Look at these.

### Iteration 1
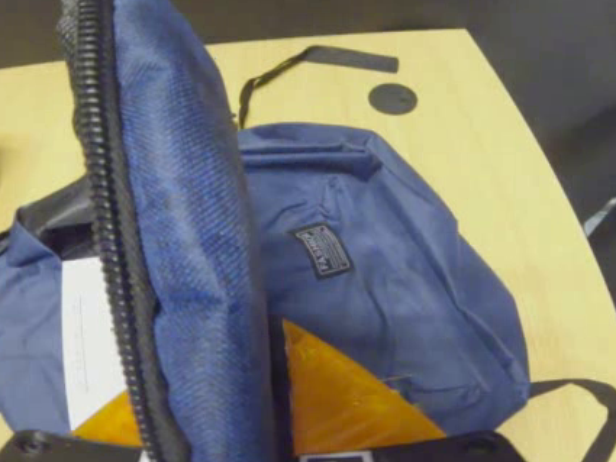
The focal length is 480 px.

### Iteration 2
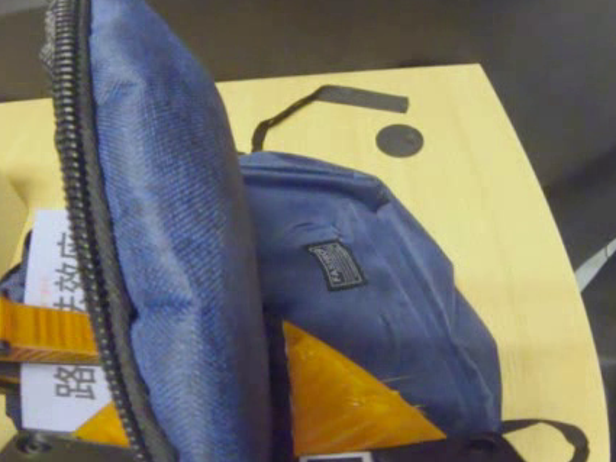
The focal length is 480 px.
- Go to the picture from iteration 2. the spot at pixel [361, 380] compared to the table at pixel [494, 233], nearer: the spot at pixel [361, 380]
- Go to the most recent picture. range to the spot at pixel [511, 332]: 364 millimeters
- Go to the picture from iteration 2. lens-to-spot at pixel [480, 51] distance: 549 millimeters
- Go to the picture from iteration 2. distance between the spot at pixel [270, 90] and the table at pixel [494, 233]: 354 millimeters
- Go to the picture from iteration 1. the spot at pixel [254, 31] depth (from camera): 560 millimeters
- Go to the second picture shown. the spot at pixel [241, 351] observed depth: 79 millimeters
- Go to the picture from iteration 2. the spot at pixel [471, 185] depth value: 462 millimeters
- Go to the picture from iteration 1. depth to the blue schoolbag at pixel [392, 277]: 334 millimeters
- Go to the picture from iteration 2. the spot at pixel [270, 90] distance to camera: 598 millimeters
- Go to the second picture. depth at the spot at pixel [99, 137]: 75 millimeters
